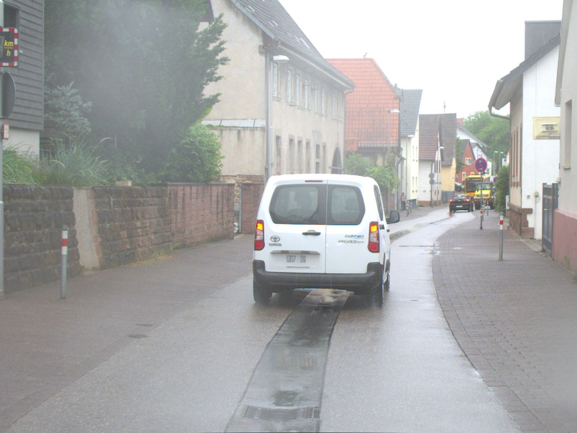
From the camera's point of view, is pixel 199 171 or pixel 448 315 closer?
pixel 448 315

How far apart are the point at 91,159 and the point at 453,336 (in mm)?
10250

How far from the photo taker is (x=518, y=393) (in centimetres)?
975

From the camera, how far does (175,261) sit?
79.6ft

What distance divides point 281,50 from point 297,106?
4500 millimetres

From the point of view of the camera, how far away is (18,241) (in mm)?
16581

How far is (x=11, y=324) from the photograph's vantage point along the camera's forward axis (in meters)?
13.2

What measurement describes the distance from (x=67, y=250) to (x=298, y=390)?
3.48m

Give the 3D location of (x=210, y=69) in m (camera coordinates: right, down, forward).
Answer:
(-1.61, -3.00, 25.51)

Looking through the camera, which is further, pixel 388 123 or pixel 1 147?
pixel 388 123

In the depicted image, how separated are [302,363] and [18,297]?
3768mm

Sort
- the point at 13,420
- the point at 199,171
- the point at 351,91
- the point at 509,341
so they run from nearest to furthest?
the point at 13,420 < the point at 509,341 < the point at 199,171 < the point at 351,91

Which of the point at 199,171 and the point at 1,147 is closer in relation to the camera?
the point at 1,147

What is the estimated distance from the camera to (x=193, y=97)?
2530 centimetres

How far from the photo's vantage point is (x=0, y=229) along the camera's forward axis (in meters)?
16.0

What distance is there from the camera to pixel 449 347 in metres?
12.7

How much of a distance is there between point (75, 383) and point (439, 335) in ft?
16.9

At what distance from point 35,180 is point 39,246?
3.64 feet

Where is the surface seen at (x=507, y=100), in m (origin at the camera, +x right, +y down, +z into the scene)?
(8.27, -4.33, 46.48)

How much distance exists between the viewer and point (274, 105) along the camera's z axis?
4563 centimetres

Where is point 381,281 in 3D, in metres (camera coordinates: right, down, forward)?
(1.20, 0.83, 15.95)

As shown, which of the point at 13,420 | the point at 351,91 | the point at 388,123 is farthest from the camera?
the point at 388,123

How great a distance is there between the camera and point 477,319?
15286mm
